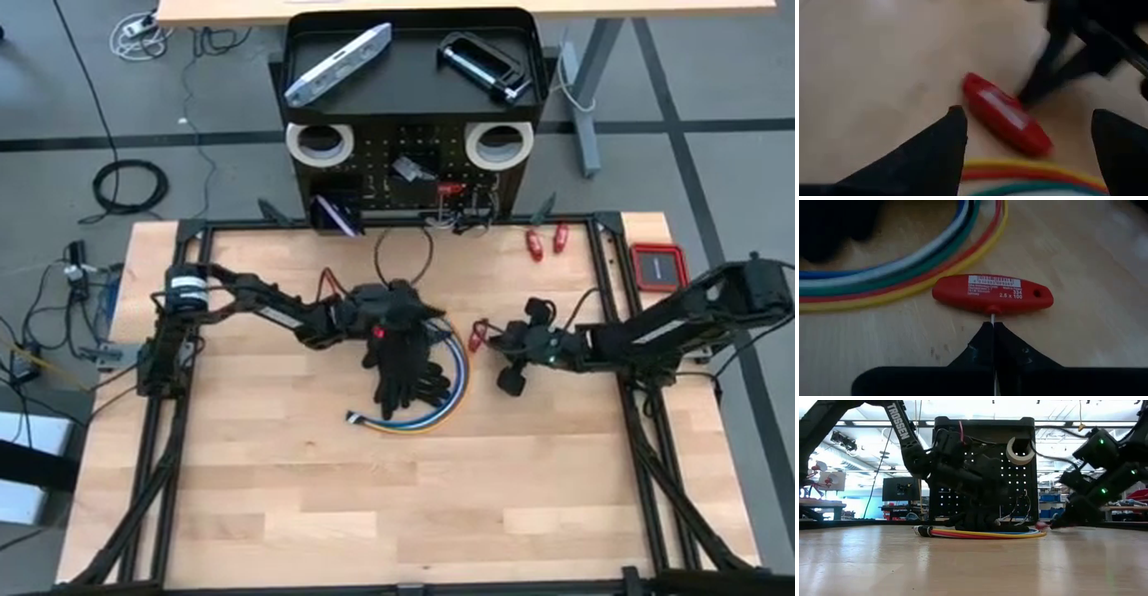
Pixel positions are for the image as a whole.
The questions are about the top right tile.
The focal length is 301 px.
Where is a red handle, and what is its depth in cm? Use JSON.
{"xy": [1005, 123], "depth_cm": 19.5}
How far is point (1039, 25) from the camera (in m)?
0.336
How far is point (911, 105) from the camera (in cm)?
20.3
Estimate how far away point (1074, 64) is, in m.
0.217
